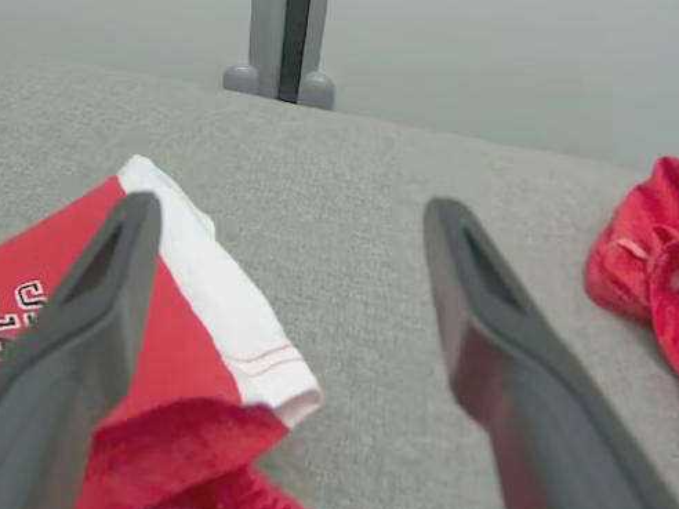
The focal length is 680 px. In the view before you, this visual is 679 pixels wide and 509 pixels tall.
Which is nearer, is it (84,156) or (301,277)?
(301,277)

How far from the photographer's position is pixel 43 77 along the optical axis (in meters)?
0.392

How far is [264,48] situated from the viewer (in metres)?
0.700

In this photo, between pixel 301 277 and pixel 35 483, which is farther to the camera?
pixel 301 277

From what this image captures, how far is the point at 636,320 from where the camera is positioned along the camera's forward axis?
29.4cm

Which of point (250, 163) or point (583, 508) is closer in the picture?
point (583, 508)

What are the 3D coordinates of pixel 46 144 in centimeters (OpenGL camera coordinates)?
(-14.8, 5.6, -32.8)

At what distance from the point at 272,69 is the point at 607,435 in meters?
0.687

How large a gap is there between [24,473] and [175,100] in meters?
0.356

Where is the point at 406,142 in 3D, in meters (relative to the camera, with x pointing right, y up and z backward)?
(0.039, 0.066, -0.395)

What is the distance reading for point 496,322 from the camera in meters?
0.084

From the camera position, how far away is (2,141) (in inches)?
12.74

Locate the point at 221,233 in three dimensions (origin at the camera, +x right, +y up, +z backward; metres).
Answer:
(-0.052, 0.010, -0.293)

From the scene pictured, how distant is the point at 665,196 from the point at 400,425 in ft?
0.631

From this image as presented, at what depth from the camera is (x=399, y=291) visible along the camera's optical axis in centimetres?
28.3

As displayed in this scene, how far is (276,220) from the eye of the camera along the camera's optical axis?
0.307 metres

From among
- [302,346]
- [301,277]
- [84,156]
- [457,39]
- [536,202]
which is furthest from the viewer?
[457,39]

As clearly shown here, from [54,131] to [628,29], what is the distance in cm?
53.8

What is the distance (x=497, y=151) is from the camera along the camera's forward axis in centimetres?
41.3

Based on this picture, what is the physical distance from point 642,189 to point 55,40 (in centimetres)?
62.8

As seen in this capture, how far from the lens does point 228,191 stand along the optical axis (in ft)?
1.049

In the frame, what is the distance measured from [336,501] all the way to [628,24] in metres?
0.582

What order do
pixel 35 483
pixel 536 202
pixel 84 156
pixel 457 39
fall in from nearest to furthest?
pixel 35 483 → pixel 84 156 → pixel 536 202 → pixel 457 39
